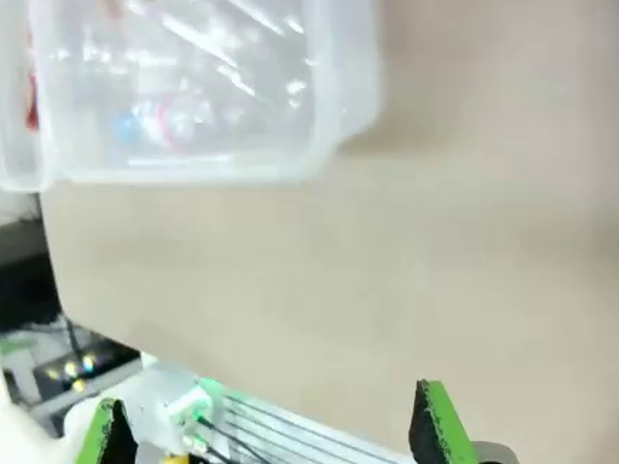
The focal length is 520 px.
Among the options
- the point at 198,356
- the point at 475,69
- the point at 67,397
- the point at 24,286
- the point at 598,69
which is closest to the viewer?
the point at 598,69

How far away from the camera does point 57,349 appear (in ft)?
8.20

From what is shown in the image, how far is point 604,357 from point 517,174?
0.518 feet

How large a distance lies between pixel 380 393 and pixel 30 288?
5.357 ft

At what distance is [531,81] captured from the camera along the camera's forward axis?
34.6cm

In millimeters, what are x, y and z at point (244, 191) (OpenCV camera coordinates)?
(-68, -43, 541)

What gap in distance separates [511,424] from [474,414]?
37 mm

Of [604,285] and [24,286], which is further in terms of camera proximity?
[24,286]

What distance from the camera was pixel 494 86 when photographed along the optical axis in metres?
0.36

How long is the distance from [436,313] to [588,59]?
0.25 m

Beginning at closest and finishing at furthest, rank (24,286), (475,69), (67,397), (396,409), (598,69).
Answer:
(598,69) → (475,69) → (396,409) → (24,286) → (67,397)

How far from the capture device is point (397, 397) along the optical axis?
0.48 metres

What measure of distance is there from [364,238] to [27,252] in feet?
5.38

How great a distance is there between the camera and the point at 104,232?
73.1cm

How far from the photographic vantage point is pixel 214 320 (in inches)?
24.43

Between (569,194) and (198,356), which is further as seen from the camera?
(198,356)

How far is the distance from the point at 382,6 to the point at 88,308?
0.69 meters

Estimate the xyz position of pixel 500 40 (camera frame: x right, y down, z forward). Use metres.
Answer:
(0.144, -0.144, 0.352)

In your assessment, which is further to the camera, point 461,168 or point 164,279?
point 164,279

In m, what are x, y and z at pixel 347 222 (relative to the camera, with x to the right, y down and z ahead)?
(0.035, -0.009, 0.473)

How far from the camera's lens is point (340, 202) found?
47.2 centimetres

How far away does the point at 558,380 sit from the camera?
1.243ft

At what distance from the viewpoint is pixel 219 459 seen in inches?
34.32
